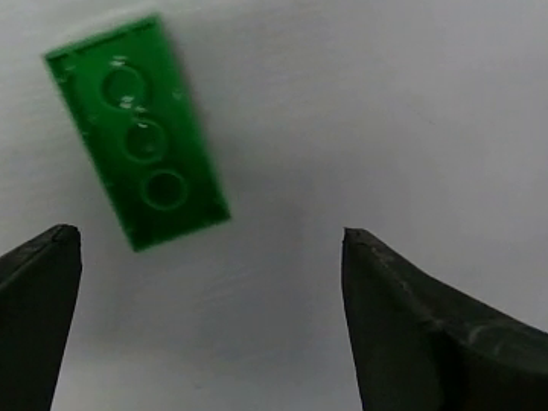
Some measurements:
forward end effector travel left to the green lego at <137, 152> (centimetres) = 3.2
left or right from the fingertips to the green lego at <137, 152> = left
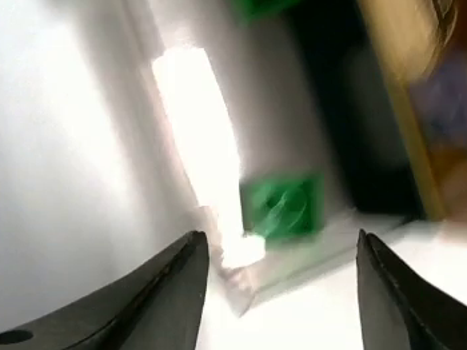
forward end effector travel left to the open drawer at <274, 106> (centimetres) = 12.4
